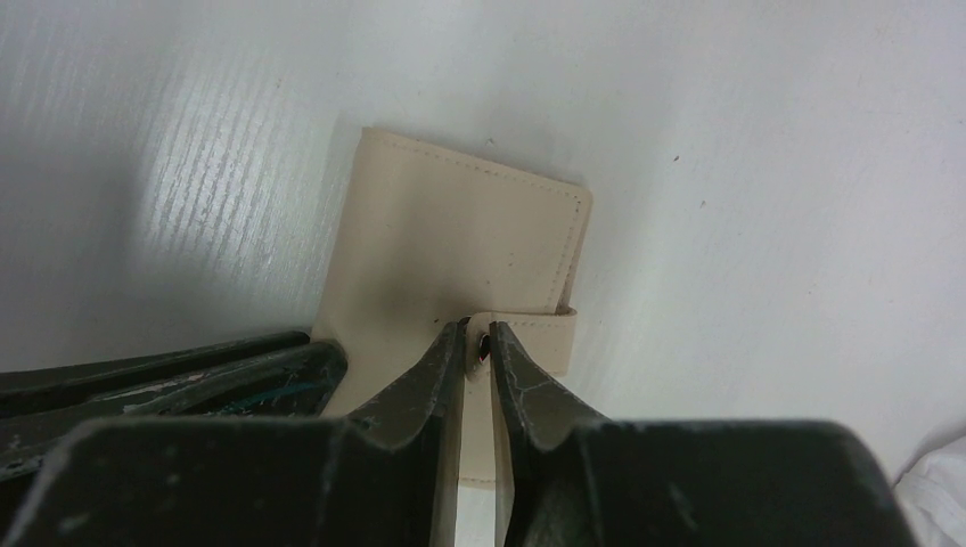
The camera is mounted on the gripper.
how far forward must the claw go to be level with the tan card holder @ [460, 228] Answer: Approx. 1 inch.
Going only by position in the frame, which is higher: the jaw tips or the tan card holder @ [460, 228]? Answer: The tan card holder @ [460, 228] is higher in the frame.
